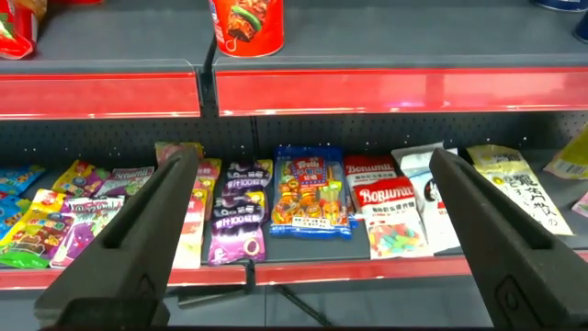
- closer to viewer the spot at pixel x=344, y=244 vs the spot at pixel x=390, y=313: The spot at pixel x=344, y=244
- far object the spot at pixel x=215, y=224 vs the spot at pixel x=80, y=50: The spot at pixel x=215, y=224
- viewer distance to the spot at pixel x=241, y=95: 271 millimeters
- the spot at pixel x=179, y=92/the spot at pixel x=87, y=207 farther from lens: The spot at pixel x=87, y=207
